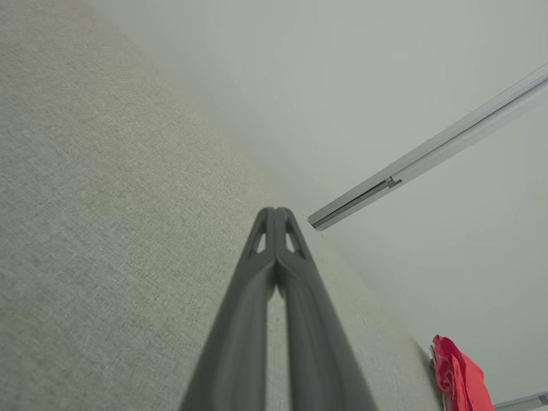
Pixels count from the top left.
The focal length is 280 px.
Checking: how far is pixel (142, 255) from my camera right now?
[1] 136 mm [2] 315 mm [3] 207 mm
[3] 207 mm
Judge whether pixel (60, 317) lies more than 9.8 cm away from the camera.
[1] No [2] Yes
[2] Yes
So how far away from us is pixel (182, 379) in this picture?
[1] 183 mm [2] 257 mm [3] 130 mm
[1] 183 mm
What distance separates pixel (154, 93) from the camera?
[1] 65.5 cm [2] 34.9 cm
[2] 34.9 cm
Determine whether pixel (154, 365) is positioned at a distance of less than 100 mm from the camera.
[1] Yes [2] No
[2] No
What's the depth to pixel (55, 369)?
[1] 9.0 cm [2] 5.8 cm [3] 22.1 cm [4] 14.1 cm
[4] 14.1 cm
